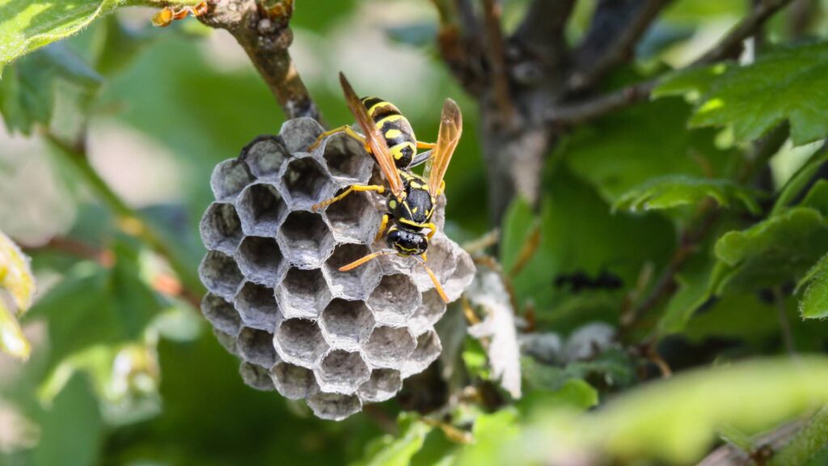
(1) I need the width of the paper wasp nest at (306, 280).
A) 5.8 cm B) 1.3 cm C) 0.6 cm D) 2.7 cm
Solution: D) 2.7 cm
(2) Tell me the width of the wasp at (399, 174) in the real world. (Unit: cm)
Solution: 1.4 cm
